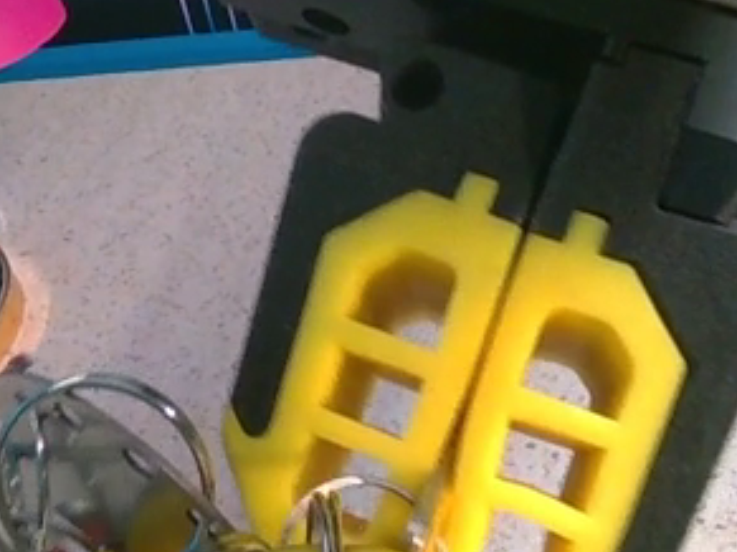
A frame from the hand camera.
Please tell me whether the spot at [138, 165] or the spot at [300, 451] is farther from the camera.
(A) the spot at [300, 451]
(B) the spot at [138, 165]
(B)
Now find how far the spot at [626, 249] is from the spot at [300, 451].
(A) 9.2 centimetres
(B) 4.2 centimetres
(B)
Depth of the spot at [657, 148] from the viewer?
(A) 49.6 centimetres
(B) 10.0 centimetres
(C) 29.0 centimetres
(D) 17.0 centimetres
(B)
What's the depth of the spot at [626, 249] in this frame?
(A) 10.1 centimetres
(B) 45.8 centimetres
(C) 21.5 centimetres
(A)
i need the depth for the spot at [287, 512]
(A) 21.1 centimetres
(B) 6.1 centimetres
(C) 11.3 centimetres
(C)
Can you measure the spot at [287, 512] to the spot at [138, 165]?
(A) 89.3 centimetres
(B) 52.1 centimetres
(B)
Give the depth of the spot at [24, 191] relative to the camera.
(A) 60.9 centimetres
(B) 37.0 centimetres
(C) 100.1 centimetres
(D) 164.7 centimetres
(A)
